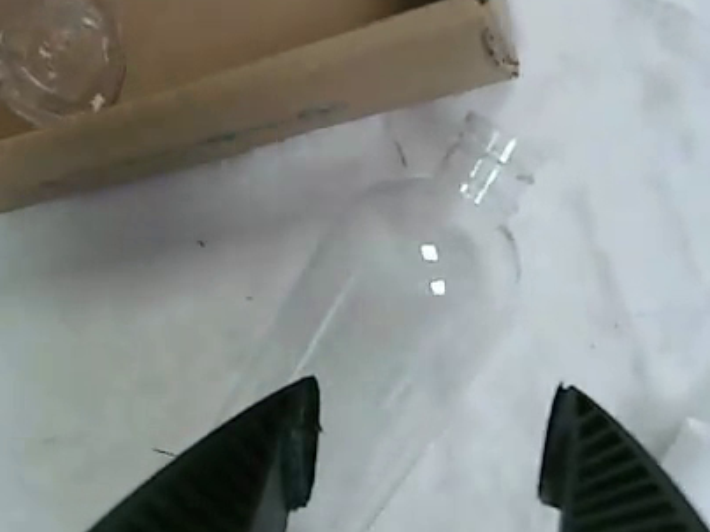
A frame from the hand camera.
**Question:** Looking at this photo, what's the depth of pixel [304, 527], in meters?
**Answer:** approx. 0.198 m

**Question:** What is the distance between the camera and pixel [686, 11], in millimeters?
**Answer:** approx. 169 mm

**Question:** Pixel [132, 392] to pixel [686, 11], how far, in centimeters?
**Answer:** approx. 16.1 cm

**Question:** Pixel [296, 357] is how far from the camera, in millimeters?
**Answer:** approx. 197 mm

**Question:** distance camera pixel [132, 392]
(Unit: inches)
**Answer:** approx. 8.3 in

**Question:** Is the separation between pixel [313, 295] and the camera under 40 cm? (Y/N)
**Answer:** Y

